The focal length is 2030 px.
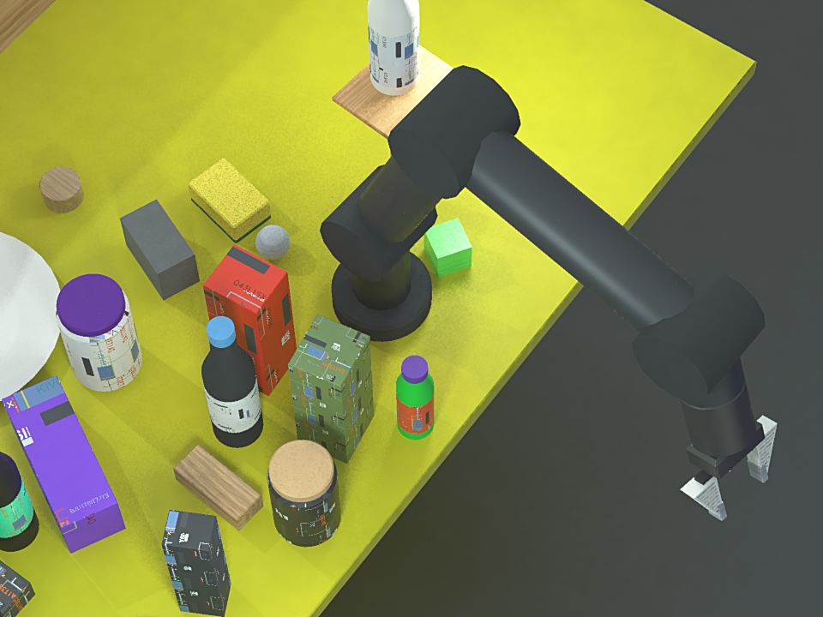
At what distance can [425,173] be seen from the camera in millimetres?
2055

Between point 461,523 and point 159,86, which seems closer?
point 159,86

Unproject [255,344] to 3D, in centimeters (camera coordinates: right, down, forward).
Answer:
(-17.8, 4.1, 231.9)

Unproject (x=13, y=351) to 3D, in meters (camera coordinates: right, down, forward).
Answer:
(-0.479, 0.052, 2.448)

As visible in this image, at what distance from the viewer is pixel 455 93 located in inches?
80.01

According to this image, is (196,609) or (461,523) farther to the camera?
(461,523)

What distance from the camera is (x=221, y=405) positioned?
7.536ft

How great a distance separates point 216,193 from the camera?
2.523 metres

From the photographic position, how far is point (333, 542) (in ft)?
7.628

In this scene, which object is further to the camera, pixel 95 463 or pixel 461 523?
pixel 461 523

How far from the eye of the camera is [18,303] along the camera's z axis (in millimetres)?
2483

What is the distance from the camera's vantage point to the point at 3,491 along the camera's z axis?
2203 mm

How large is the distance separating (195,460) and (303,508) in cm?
18.1

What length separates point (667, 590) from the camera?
3046 mm

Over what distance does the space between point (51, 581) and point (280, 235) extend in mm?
504

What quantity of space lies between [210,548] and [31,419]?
325mm

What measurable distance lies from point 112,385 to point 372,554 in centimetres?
78.4

